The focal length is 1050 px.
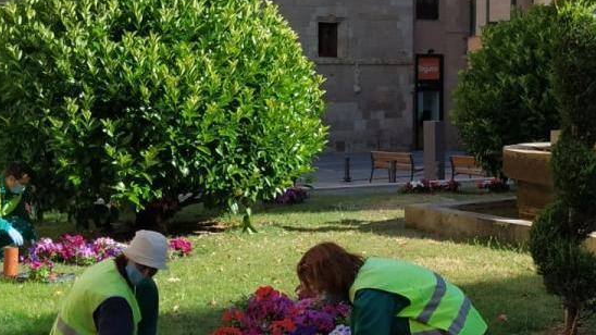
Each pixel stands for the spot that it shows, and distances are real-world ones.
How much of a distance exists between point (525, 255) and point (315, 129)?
371 centimetres

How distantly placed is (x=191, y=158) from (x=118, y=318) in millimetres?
6043

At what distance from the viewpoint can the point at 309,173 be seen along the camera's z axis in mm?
15698

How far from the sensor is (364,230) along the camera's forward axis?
1348 cm

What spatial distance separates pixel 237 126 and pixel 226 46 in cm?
94

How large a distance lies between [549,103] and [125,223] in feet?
22.6

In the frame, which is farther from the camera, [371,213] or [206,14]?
[371,213]

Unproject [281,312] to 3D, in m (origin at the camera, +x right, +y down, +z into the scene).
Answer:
(-0.12, 1.07, 7.73)

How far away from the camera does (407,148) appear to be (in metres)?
34.6

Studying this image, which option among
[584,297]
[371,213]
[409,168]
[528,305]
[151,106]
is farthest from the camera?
[409,168]

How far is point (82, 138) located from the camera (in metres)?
11.7

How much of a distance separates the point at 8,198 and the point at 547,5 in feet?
33.5

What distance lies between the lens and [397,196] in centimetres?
1825

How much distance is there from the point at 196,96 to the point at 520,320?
505cm

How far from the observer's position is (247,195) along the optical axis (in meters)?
12.8

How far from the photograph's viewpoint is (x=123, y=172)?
11.7 m

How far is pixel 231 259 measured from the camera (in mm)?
11447

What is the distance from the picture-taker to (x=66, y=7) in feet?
40.1

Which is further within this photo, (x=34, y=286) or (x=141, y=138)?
(x=141, y=138)

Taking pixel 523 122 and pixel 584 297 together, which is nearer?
pixel 584 297

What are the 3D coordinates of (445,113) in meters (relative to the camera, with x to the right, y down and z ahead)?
(5.12, -1.87, 36.06)

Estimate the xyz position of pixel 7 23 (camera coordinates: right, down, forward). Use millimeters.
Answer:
(-3379, -1679, 12657)

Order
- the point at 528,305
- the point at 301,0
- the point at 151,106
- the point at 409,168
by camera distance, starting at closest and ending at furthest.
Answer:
1. the point at 528,305
2. the point at 151,106
3. the point at 409,168
4. the point at 301,0
